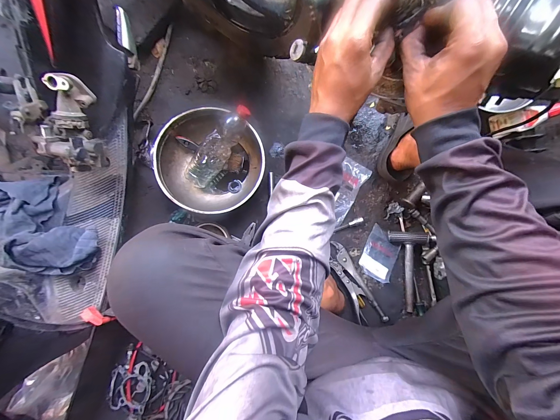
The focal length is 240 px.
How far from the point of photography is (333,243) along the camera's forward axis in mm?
645

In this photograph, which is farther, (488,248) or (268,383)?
(488,248)

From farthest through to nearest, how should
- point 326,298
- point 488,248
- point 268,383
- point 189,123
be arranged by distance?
point 189,123
point 326,298
point 488,248
point 268,383

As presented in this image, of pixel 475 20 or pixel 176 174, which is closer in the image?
pixel 475 20

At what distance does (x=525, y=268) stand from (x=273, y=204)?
258 millimetres

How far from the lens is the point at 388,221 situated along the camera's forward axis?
2.260ft

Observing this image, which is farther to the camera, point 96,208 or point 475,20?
point 96,208

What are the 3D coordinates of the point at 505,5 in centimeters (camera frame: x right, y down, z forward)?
(24.2, -22.1, 25.8)

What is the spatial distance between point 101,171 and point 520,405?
2.325 ft

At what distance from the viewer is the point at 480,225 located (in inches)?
9.64

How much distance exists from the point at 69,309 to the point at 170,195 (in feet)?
1.05

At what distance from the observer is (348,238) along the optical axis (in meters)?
0.66

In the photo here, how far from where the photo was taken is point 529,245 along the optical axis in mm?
222

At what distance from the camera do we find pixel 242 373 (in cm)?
20.8

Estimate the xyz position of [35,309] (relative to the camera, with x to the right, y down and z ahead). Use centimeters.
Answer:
(-50.3, 20.5, 49.5)

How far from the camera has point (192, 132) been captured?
60.7 centimetres

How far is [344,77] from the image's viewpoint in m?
0.26

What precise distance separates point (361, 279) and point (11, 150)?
95.7 centimetres

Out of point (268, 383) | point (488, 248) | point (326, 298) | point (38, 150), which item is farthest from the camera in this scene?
point (326, 298)

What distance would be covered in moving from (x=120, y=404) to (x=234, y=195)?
598mm

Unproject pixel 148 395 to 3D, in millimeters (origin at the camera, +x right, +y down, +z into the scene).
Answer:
(-323, 456, 591)

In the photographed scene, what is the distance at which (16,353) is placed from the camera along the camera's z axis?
1.098 ft

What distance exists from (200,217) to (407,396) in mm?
549
